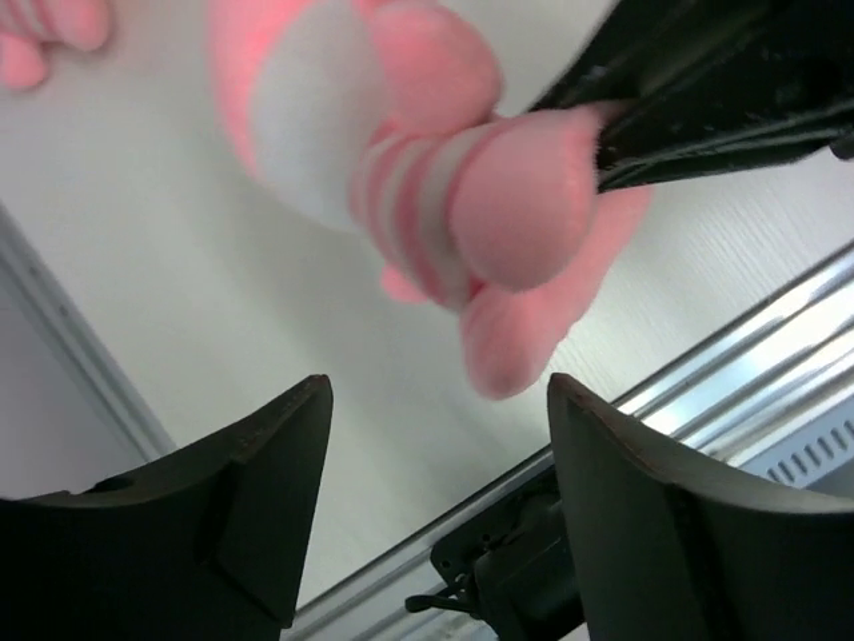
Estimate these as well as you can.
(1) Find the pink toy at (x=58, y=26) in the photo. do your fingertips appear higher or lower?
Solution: lower
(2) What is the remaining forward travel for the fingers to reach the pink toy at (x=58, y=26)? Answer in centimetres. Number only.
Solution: 33.3
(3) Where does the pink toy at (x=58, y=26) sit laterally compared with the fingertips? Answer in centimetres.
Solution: 28.5 left
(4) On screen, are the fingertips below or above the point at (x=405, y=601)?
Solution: above
